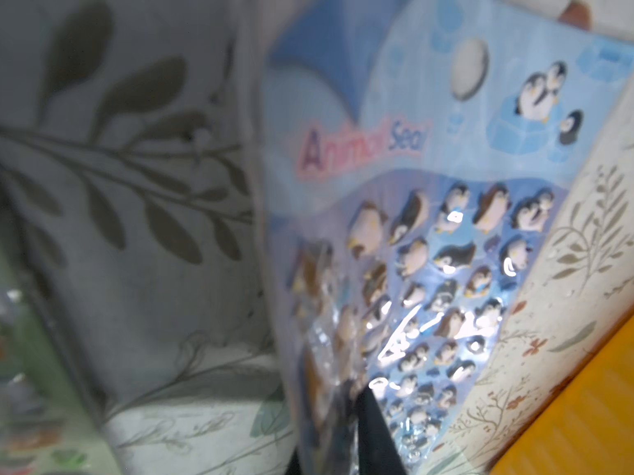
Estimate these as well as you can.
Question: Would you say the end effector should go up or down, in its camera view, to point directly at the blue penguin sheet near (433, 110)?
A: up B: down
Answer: A

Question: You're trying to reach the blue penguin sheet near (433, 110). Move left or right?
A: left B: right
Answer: B

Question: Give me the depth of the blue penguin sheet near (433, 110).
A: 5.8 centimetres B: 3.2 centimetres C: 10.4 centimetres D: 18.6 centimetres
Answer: A

